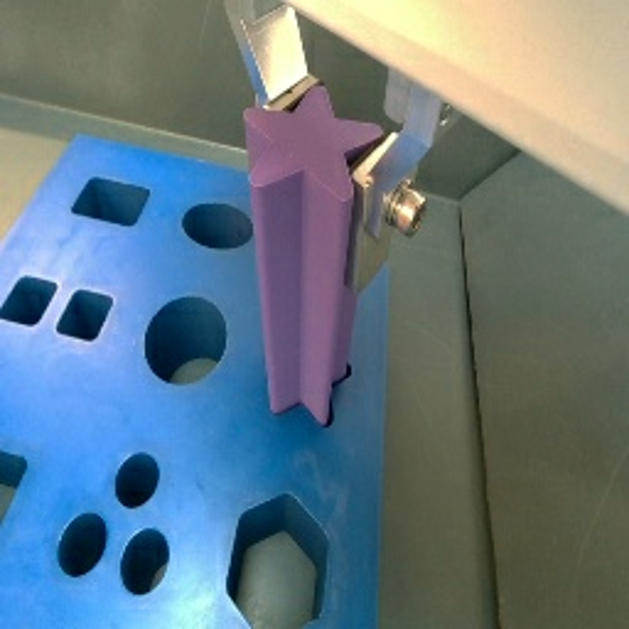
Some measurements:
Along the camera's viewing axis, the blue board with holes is 177 mm out.
